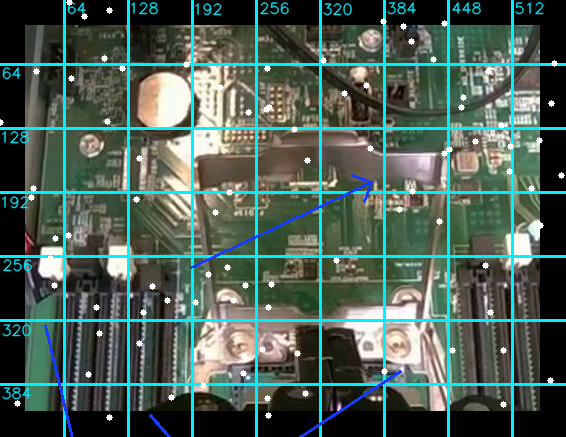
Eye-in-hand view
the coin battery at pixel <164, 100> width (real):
2.1 cm
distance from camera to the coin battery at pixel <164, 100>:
19.4 cm
